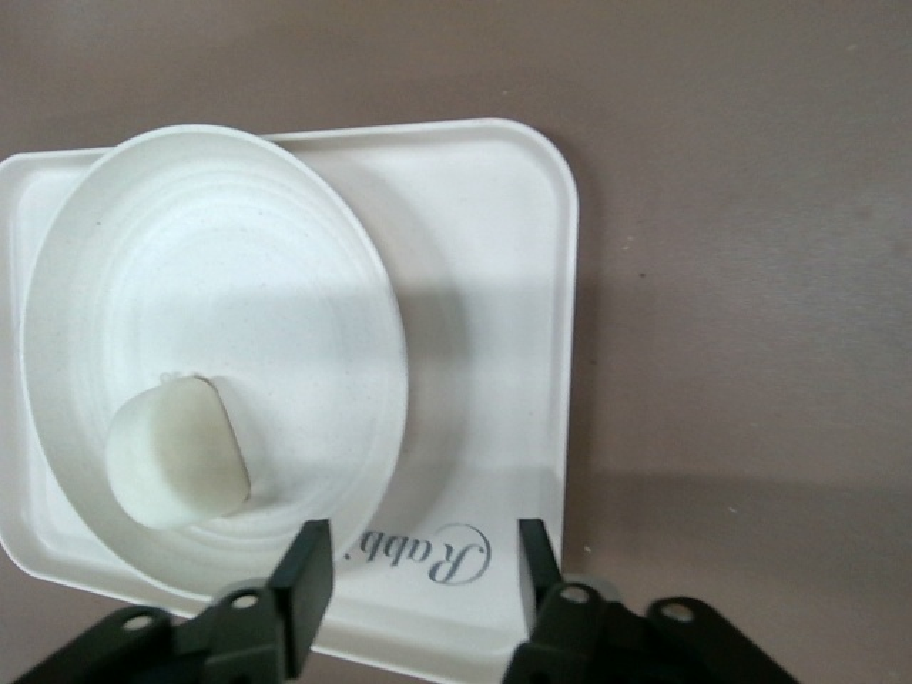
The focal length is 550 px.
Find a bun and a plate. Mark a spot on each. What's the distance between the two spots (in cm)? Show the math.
Bun: at (174, 453), depth ~ 22.0 cm
Plate: at (257, 272), depth ~ 24.6 cm
Offset in the image plane ~ 8.0 cm
Depth offset = 24.6 - 22.0 = 2.6 cm
Straight-line distance = sqrt(offset in the image plane**2 + depth offset**2) = sqrt(8.0**2 + 2.6**2) = 8.4 cm
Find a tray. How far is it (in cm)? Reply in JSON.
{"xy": [485, 285], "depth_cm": 21.5}
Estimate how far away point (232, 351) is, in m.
0.25
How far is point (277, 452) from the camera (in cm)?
25.0
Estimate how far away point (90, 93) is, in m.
0.27
